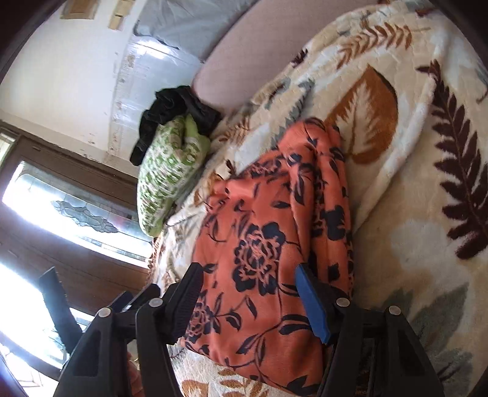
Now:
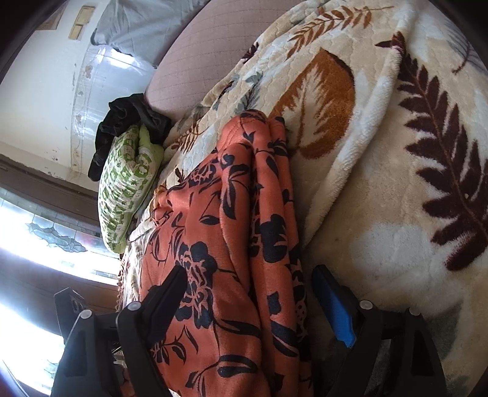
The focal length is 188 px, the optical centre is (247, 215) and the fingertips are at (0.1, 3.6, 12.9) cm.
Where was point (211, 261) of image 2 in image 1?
[282, 238]
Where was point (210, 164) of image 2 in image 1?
[276, 159]
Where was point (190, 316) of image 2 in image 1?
[254, 286]
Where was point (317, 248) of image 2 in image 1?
[363, 234]
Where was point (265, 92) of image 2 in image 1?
[319, 101]
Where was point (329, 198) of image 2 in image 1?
[375, 197]
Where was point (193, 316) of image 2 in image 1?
[257, 285]
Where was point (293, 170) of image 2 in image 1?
[347, 172]
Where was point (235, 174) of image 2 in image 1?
[304, 171]
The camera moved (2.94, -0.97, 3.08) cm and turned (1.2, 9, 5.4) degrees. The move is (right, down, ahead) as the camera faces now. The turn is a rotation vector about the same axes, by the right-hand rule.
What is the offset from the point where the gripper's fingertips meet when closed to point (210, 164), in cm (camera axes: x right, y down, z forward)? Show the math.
Same point in image 1: (276, 159)
Lens distortion: too large to triangulate
Depth ≈ 17.6 cm
Right of the camera ≈ -3.6 cm
Down from the camera ≈ -5.0 cm
Offset = (right, down, depth) - fingertips = (-3.6, -5.0, 17.6) - (0.1, 3.6, 12.9) = (-3.7, -8.6, 4.7) cm
Between the fingers? no
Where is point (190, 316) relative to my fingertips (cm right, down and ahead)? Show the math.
Same point in image 1: (254, 286)
Lens distortion: too large to triangulate
Depth ≈ 12.0 cm
Right of the camera ≈ -4.2 cm
Down from the camera ≈ 7.5 cm
Offset = (right, down, depth) - fingertips = (-4.2, 7.5, 12.0) - (0.1, 3.6, 12.9) = (-4.3, 3.9, -0.9) cm
Between the fingers? no
